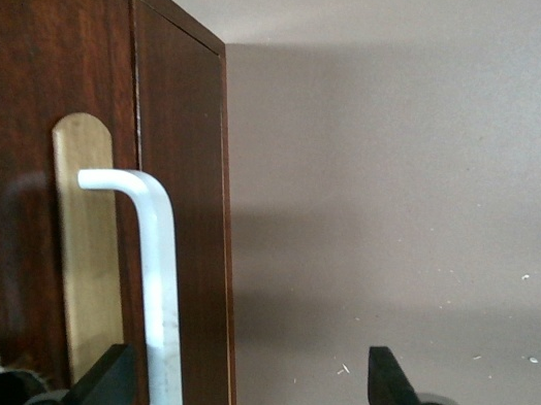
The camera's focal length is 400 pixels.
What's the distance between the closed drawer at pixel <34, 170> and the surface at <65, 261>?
~3.4 centimetres.

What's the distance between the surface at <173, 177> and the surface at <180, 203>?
~1.6 centimetres.

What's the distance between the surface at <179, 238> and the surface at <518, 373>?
~23.3 centimetres.

